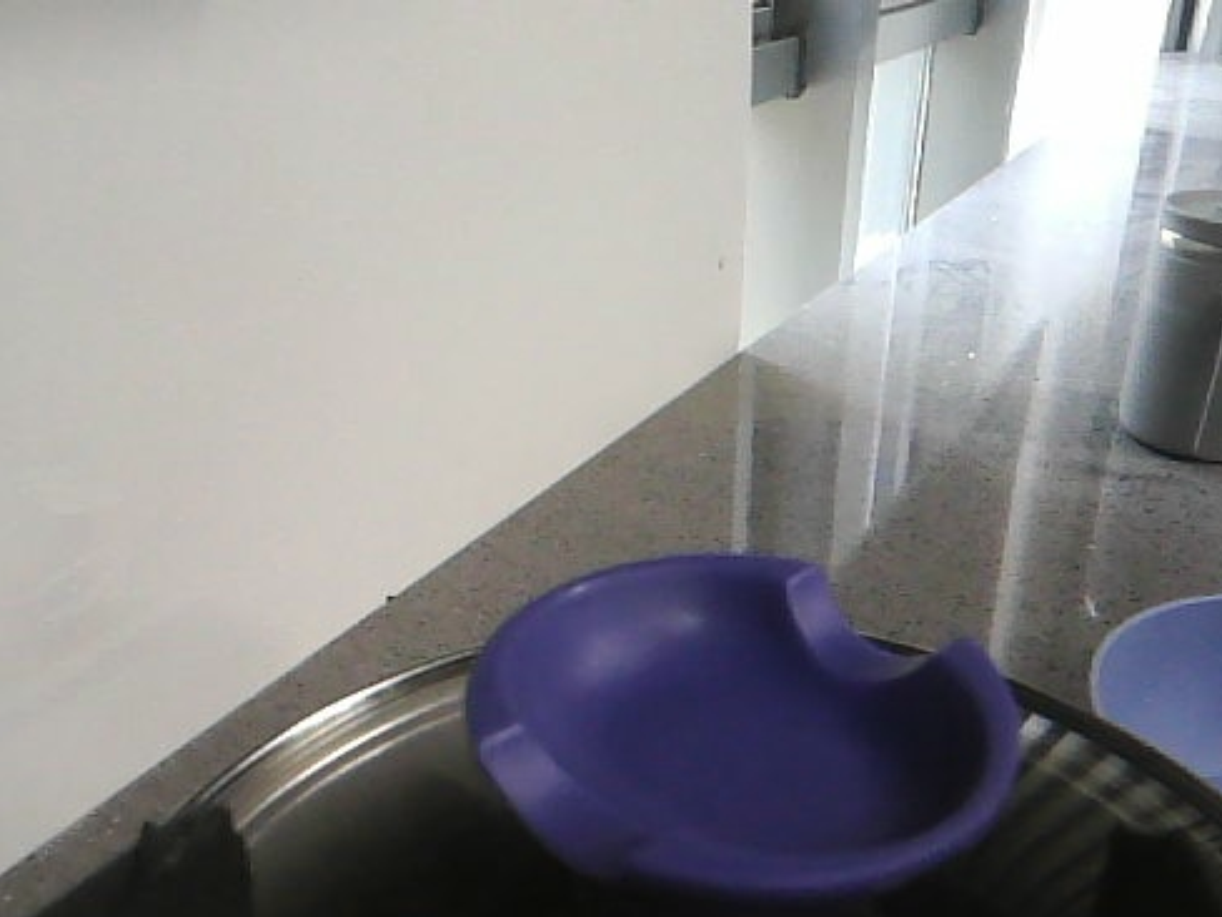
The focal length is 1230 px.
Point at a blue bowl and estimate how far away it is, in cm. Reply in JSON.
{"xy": [687, 720], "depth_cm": 15.1}
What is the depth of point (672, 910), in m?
0.124
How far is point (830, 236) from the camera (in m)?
1.666
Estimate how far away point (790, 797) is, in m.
0.142
